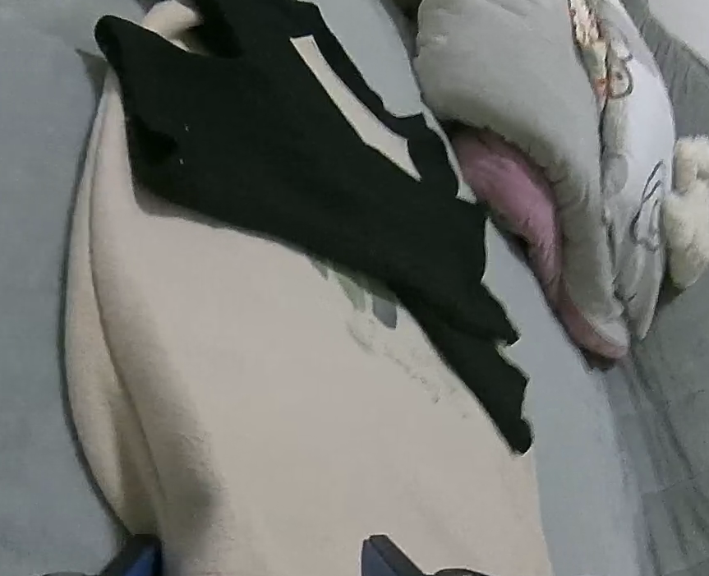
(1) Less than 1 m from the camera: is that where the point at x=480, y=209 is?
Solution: Yes.
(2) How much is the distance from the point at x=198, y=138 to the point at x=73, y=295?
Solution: 0.085 m.
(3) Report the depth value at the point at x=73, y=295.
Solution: 0.153 m.
